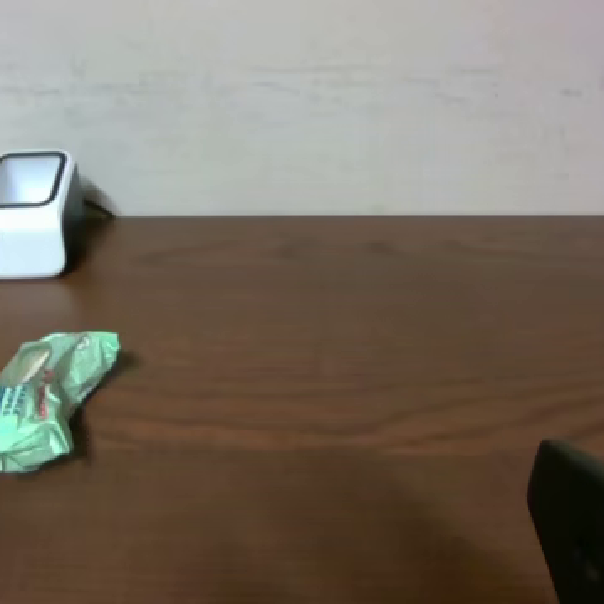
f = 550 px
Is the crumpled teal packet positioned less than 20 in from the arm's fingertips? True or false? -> True.
